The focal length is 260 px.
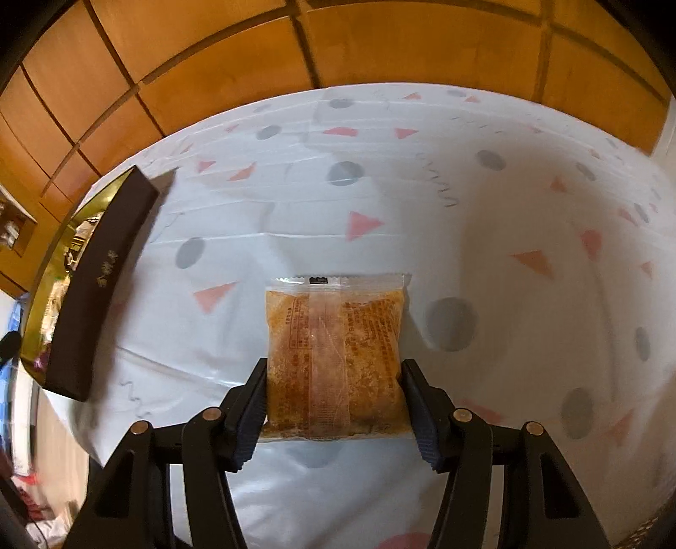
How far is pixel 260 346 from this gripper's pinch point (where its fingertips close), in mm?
48

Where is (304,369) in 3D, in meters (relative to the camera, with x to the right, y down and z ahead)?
(-0.013, 0.031, 0.105)

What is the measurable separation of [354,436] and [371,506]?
0.047 m

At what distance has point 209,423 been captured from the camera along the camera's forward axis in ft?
0.225

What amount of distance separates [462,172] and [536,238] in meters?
0.082

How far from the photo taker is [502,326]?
0.124 m

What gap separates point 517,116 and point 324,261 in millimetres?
330

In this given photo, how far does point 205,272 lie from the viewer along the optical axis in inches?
6.96

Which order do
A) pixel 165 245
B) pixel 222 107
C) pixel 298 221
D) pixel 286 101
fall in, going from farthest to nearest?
pixel 222 107 → pixel 286 101 → pixel 165 245 → pixel 298 221

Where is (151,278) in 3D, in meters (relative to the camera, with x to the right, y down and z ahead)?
(-0.163, -0.014, 0.188)

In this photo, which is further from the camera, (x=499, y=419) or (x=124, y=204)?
(x=124, y=204)

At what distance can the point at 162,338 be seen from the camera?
15.8cm

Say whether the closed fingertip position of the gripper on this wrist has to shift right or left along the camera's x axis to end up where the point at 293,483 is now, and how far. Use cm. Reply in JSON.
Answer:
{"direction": "left", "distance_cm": 2.3}

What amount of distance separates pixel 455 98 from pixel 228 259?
344mm

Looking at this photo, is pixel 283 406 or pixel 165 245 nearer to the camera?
pixel 283 406

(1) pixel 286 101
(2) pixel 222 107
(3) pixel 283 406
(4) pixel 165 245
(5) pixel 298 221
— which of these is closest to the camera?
(3) pixel 283 406

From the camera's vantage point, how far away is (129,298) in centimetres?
18.5

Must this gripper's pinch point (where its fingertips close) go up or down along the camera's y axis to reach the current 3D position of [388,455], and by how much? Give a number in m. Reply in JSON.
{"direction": "down", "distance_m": 0.041}

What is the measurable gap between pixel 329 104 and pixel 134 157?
493mm

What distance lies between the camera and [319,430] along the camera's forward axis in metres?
0.094

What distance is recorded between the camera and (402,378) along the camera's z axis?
0.347 feet

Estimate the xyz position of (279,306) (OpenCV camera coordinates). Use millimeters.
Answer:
(-27, 6, 122)

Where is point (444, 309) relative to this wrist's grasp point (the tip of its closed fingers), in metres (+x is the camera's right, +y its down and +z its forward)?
(0.059, -0.028, 0.007)

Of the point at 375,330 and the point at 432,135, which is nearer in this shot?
the point at 375,330

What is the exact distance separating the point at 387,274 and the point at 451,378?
6.9 cm

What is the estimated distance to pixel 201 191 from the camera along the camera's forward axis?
0.754 feet

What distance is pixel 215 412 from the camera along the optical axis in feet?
0.245
